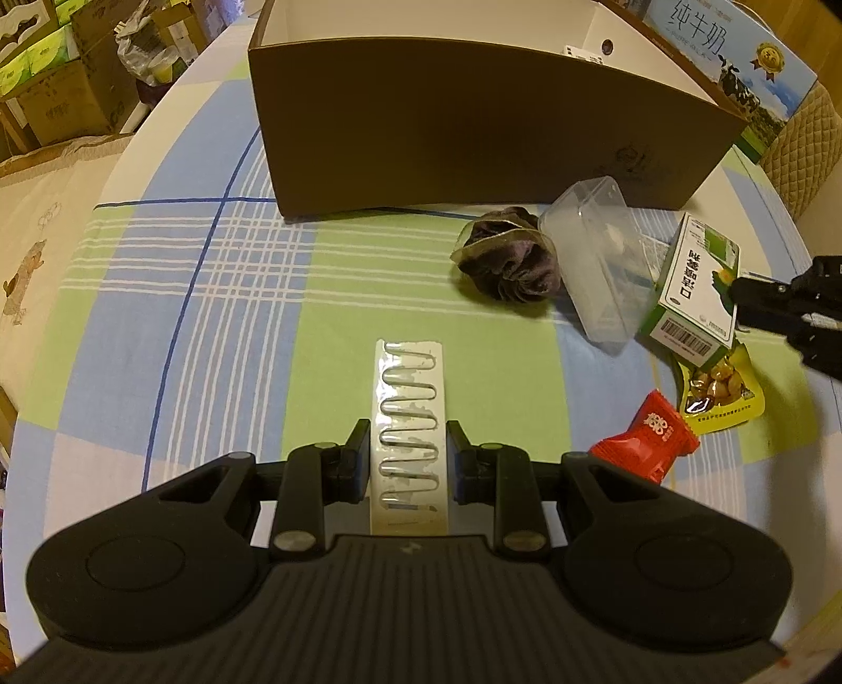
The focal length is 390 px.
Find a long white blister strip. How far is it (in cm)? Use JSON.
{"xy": [411, 421], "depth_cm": 13.2}
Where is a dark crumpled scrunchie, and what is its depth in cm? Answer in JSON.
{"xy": [504, 258], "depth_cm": 18.6}
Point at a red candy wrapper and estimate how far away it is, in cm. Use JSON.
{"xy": [647, 436], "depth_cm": 17.1}
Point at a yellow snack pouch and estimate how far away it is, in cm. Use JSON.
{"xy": [721, 389], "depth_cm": 19.6}
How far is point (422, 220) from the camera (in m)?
0.24
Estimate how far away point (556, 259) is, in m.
0.19
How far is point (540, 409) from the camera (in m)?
0.20
